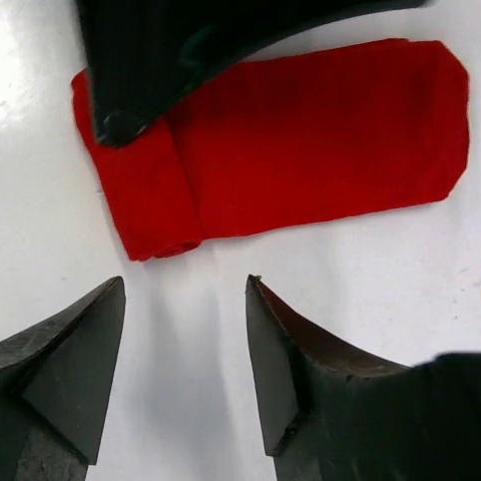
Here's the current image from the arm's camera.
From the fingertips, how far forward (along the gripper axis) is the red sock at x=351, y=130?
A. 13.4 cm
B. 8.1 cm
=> B
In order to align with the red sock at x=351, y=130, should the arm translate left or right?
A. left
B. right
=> B
